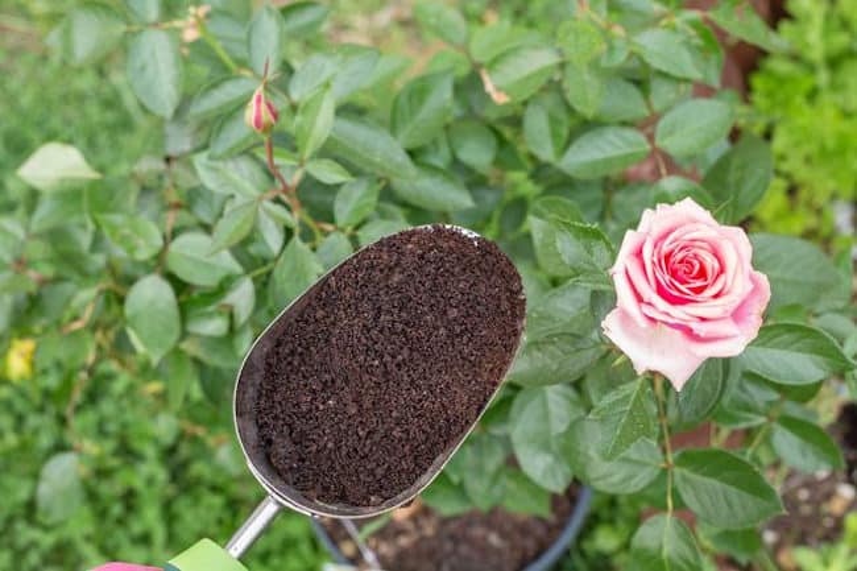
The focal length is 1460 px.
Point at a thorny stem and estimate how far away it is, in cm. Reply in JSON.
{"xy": [665, 437], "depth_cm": 83.4}
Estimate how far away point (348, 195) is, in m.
0.86
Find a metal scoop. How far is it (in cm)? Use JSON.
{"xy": [260, 454], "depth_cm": 79.3}
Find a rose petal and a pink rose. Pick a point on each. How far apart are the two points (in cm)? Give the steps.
Rose petal: at (653, 347), depth ≈ 68.6 cm
Pink rose: at (684, 292), depth ≈ 67.0 cm
Difference across the image ≈ 2.9 cm
Depth difference = 68.6 - 67.0 = 1.6 cm
Total distance = sqrt(difference across the image^2 + depth difference^2) = sqrt(2.9^2 + 1.6^2) = 3.3 cm
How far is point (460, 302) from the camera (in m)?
0.79
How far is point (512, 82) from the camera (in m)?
0.88
